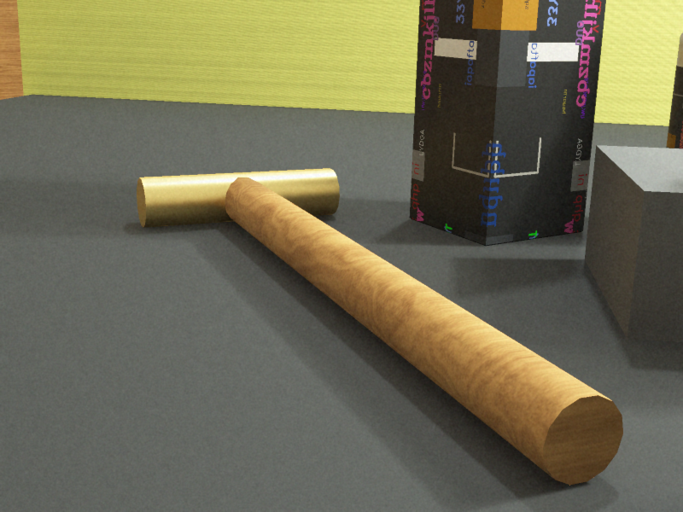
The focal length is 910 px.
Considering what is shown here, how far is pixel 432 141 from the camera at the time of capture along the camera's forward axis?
496 millimetres

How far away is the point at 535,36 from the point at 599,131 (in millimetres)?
497

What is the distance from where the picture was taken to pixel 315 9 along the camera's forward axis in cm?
102.8

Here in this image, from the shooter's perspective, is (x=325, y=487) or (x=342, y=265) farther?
(x=342, y=265)

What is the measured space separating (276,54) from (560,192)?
0.629 metres

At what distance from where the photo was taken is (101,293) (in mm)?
378

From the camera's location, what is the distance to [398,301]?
1.009 ft

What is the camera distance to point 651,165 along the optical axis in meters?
0.382

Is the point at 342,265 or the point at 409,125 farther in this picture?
the point at 409,125

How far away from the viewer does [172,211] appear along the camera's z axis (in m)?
0.482

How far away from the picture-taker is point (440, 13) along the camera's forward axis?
0.476 metres

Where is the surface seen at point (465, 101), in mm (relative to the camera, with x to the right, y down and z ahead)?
(64, -80, 468)

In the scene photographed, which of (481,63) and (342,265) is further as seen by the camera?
(481,63)

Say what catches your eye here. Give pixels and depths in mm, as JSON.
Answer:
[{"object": "hammer", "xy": [404, 314], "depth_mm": 301}]

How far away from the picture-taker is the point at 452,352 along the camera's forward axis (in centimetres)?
27.1

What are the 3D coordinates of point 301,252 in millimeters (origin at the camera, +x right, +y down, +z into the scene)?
(-17, -2, 385)

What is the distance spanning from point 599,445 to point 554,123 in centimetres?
26.9

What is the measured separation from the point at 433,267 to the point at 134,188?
24.5cm
